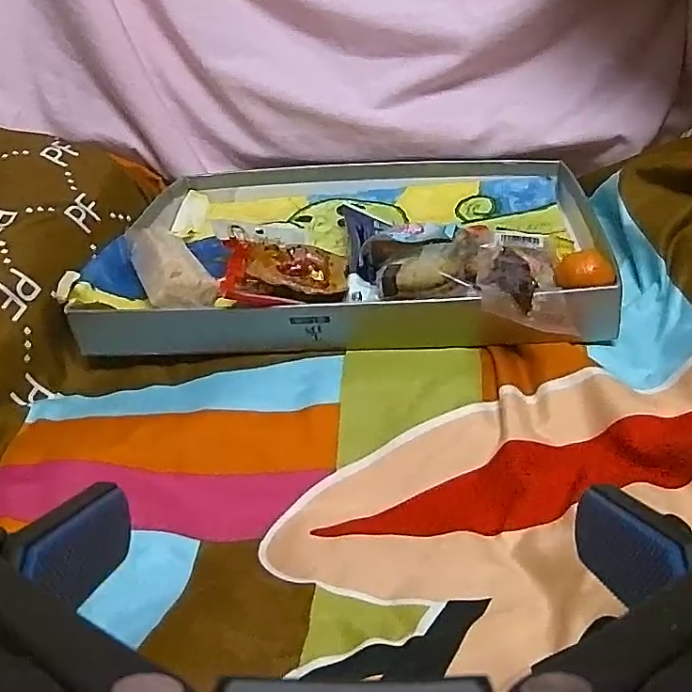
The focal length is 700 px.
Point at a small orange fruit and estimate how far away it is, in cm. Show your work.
Position in the image: (586, 268)
Edges: (555, 270), (612, 266)
Span in the image = √((612 - 555)² + (270 - 266)²) = 57 px
Actual span ≈ 3.3 cm
Distance = focal length · actual span / span in the image = 700 · 3.3 / 57 = 40.5 cm
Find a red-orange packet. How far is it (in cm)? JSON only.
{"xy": [288, 271], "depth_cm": 44.0}
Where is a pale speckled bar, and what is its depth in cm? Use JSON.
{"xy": [170, 271], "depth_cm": 42.1}
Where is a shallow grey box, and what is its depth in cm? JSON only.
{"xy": [311, 327], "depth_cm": 40.8}
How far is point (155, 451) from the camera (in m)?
0.363
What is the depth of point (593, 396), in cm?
35.5
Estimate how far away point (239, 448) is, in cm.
36.5
